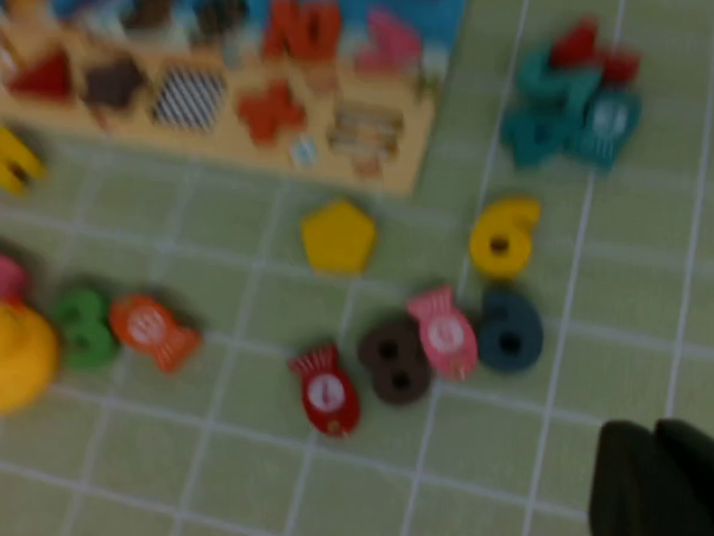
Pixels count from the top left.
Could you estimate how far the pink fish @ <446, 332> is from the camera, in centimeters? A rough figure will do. 34 cm
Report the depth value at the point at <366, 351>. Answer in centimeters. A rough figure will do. 34 cm
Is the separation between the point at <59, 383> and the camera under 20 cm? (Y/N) N
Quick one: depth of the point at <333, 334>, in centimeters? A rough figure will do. 36 cm
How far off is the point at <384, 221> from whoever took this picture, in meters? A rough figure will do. 0.37 m
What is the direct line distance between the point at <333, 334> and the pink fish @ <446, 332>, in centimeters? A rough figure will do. 6 cm
